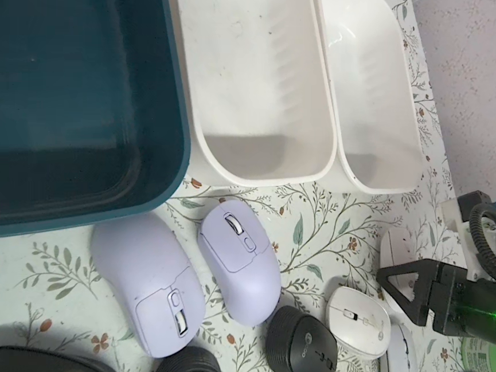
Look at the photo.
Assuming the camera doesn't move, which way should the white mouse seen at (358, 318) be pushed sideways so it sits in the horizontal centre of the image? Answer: left
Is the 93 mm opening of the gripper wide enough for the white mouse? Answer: yes
